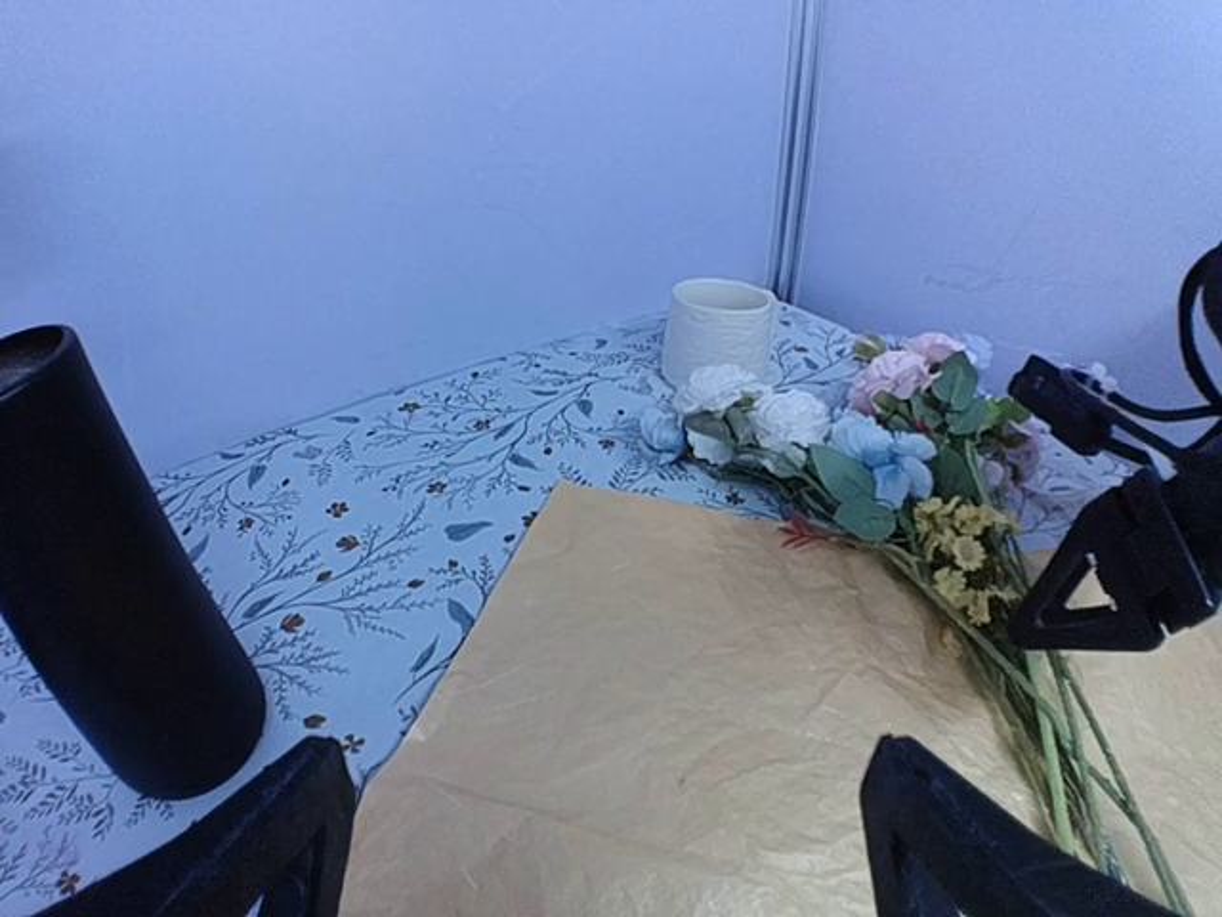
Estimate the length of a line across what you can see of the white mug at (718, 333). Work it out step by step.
Physical span ≈ 9.5 cm
Edges: (665, 333), (772, 333)
Span in the image = 772 - 665 = 107 px
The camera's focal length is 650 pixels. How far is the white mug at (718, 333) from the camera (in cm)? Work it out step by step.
Depth = focal length · physical span / span in the image = 650 · 9.5 / 107 = 57.7 cm
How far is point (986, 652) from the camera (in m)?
0.304
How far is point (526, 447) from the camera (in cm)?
50.6
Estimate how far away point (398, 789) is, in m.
0.253
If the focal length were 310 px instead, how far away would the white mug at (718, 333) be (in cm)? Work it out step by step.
Depth = focal length · physical span / span in the image = 310 · 9.5 / 107 = 27.5 cm
